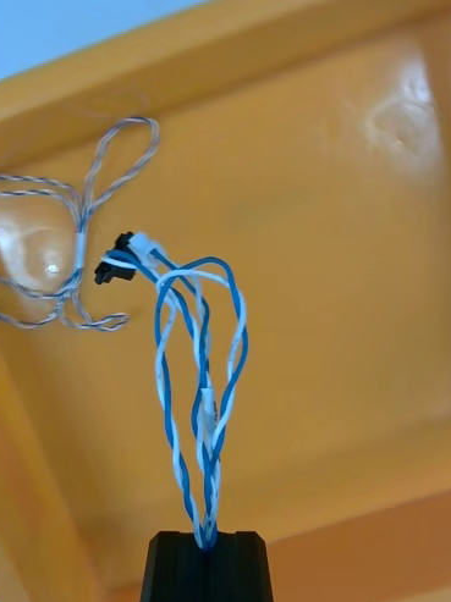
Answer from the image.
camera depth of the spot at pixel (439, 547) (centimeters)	26.5
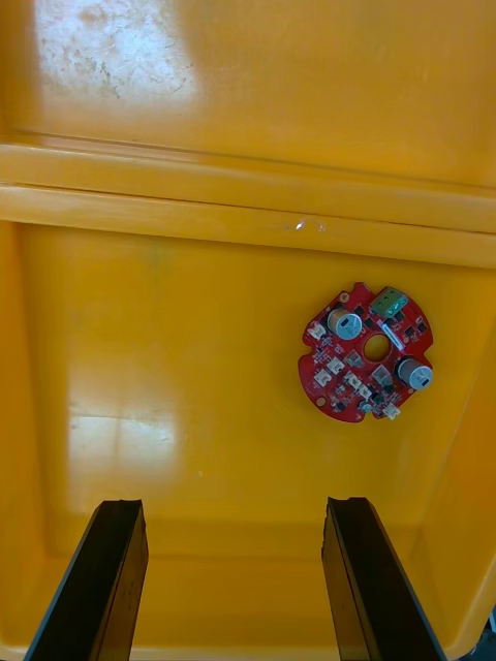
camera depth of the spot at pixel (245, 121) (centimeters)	21.5
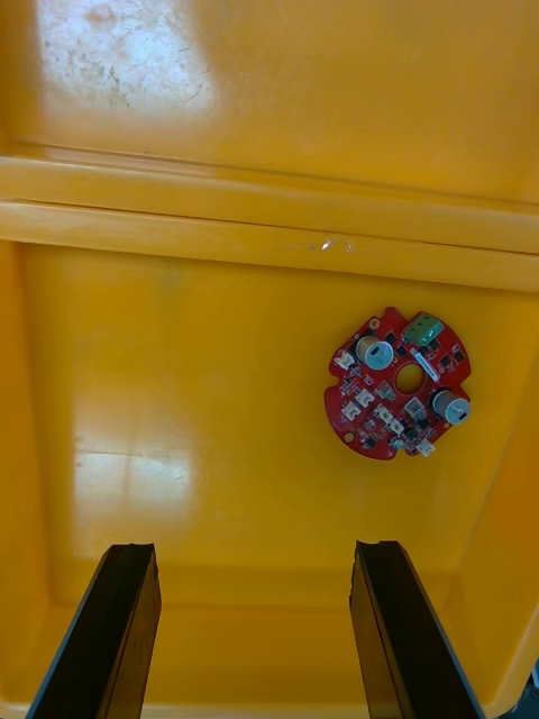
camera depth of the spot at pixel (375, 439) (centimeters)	26.4
